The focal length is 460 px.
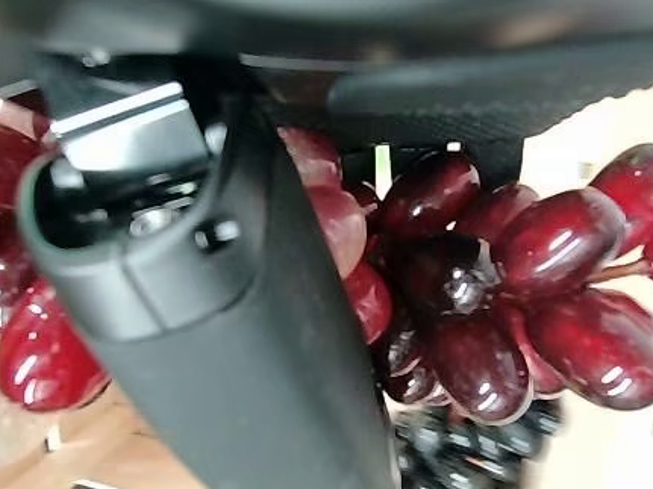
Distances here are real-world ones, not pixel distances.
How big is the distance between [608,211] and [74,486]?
39.8 cm

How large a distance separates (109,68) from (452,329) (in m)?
0.076

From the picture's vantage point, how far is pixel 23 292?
0.097 metres

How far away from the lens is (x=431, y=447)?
0.262 metres

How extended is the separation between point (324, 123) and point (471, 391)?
0.062 metres

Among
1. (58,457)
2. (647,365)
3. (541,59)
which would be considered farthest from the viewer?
(58,457)

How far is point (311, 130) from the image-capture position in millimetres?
92

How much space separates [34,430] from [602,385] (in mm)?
123

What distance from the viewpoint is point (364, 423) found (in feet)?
0.229

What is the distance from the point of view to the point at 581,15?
0.042 meters

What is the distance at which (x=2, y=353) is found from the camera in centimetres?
8.8

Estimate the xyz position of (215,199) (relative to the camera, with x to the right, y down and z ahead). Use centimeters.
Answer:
(-1.2, -0.5, 4.9)

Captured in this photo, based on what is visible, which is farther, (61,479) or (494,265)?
(61,479)

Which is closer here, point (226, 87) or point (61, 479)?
point (226, 87)

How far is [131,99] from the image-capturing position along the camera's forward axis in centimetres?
5.1

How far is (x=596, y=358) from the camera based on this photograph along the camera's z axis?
86mm

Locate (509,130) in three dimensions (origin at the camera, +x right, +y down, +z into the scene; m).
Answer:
(0.030, -0.019, 0.074)

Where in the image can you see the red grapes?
[541,286]
